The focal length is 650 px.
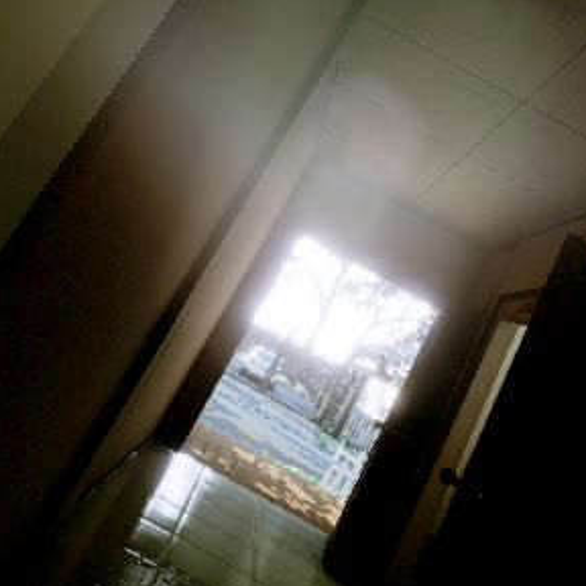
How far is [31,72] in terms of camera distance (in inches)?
41.4

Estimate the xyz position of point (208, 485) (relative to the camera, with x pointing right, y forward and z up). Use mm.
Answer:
(-615, 5392, -1412)

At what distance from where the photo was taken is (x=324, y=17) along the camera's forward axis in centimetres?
248

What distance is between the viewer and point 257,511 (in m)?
5.41

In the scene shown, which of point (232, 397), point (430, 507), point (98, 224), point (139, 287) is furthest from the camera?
point (232, 397)

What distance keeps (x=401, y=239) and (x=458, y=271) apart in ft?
2.01

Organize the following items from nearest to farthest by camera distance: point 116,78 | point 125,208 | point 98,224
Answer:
1. point 116,78
2. point 98,224
3. point 125,208

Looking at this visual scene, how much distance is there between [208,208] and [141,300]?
0.43 m

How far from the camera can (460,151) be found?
4.16 m

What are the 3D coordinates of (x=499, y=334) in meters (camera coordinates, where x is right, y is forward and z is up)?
(1.54, 4.85, -0.29)

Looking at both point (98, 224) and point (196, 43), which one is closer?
point (196, 43)

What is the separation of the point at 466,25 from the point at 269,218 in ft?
8.63

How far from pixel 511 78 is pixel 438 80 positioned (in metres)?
0.50

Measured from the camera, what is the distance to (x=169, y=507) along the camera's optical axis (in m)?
4.38

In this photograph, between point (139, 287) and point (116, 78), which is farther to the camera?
point (139, 287)

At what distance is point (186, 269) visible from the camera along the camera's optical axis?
2.75m

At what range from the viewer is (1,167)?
1040 mm

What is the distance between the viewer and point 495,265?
5.69 meters

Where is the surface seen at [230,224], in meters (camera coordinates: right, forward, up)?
(-0.27, 2.91, 0.31)

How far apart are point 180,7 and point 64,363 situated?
1.02 metres

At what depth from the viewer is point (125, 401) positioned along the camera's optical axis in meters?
2.85

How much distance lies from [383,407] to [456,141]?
26967mm
